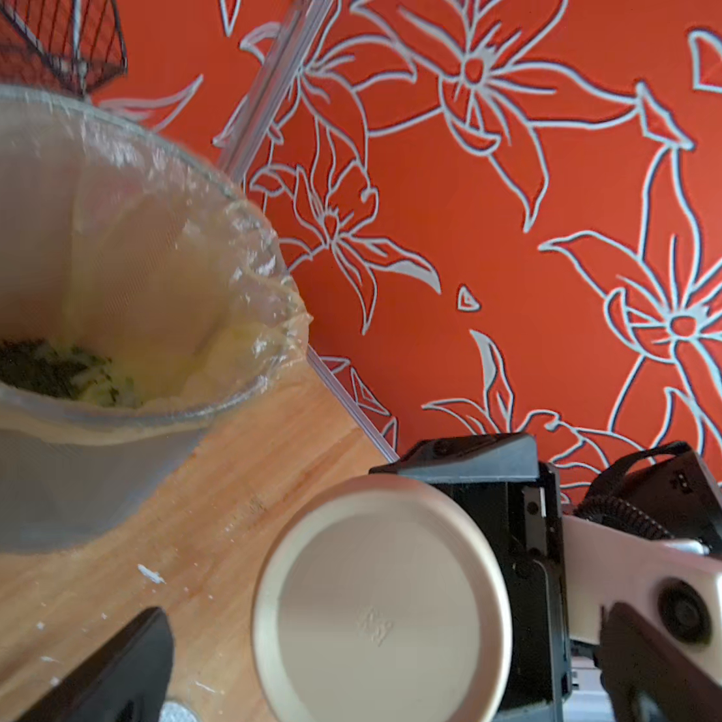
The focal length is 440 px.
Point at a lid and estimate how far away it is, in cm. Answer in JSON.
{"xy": [381, 604], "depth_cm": 13.9}
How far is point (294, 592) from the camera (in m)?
0.14
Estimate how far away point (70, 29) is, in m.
0.42
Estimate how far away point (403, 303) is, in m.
0.73
